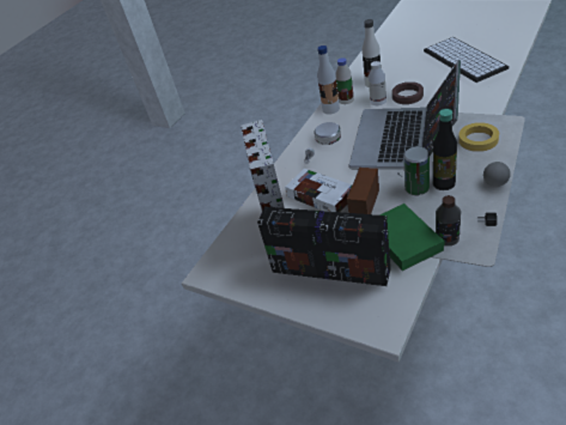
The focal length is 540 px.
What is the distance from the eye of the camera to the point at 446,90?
1621 mm

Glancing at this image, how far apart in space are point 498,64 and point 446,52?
0.199 meters

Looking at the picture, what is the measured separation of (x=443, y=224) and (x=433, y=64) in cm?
90.4

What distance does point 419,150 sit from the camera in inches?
57.05

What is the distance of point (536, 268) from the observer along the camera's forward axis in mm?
2180

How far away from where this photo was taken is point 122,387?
2118 millimetres

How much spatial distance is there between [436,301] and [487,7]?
119.2 centimetres

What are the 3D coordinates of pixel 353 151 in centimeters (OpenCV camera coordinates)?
(21.7, -18.7, 168.0)

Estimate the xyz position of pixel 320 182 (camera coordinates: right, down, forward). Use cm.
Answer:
(10.6, -8.5, 156.2)

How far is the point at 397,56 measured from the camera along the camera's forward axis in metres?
2.079

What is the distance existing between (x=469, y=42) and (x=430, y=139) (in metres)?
0.695

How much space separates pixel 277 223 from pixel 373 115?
715 mm

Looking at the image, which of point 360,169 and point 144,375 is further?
point 144,375

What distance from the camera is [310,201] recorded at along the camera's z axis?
5.056ft

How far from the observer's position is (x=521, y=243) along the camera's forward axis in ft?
7.505

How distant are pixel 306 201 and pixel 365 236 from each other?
0.384m

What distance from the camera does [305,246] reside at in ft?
4.200

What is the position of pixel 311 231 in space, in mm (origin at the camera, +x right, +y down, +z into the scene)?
(66, 44, 1238)

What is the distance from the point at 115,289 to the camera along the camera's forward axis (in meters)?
2.528
